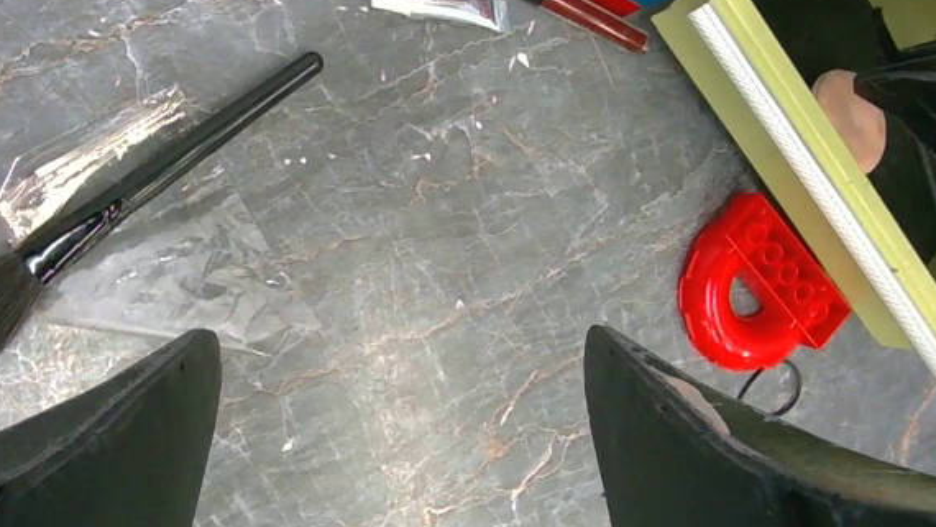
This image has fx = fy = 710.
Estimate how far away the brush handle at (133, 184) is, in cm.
30.3
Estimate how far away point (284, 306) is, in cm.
32.7
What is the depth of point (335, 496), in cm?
33.8
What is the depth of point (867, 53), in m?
0.405
